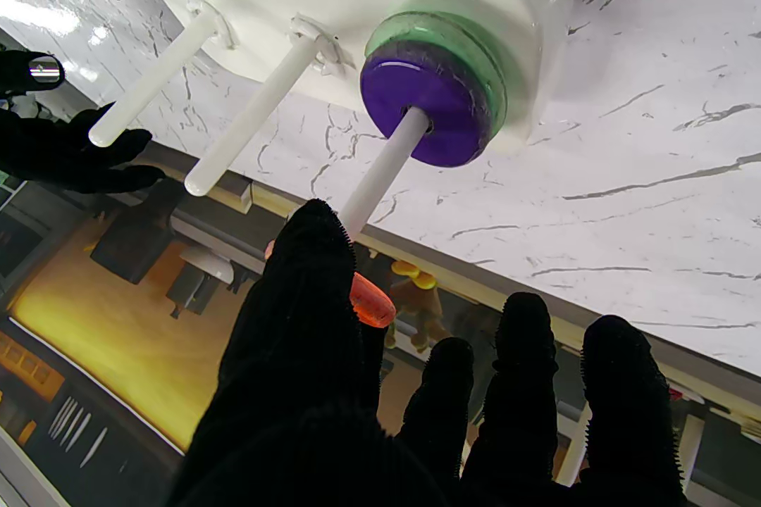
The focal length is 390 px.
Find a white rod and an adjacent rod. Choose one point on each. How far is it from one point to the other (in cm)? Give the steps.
White rod: pixel (205, 174), depth ≈ 16.0 cm
Adjacent rod: pixel (409, 132), depth ≈ 14.3 cm
Gap across the image ≈ 8.6 cm
Depth gap = 16.0 - 14.3 = 1.7 cm
Total distance = √(gap across the image² + depth gap²) = √(8.6² + 1.7²) = 8.8 cm
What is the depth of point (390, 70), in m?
0.131
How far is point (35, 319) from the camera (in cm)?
89.9
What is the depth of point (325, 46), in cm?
17.1
